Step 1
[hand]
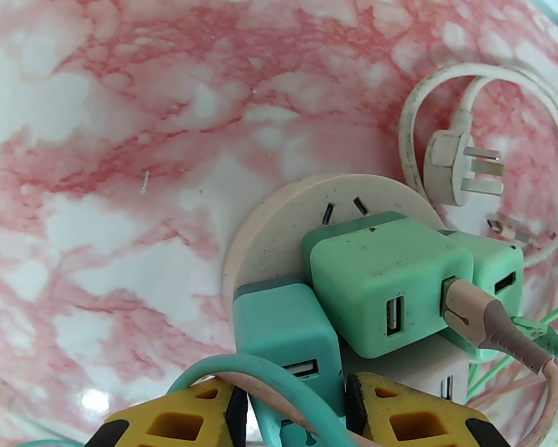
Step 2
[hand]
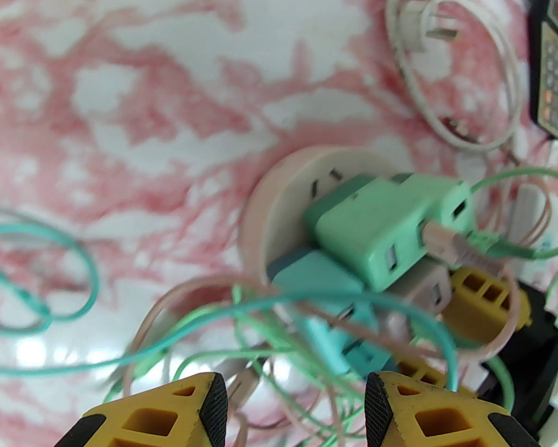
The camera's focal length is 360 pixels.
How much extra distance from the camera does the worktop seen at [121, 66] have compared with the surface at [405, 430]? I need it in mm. 83 mm
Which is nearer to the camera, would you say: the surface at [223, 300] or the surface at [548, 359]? the surface at [548, 359]
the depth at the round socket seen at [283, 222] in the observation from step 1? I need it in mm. 127 mm
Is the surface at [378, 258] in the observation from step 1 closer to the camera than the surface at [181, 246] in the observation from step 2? yep
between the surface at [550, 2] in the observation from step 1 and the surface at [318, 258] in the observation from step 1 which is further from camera the surface at [550, 2] in the observation from step 1
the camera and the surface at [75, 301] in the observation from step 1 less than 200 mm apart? yep
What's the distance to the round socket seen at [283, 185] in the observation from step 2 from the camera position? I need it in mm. 165 mm
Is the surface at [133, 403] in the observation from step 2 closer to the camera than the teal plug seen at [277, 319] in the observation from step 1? yep
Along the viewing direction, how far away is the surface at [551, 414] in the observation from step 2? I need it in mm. 110 mm
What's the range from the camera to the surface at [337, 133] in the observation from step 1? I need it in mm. 160 mm
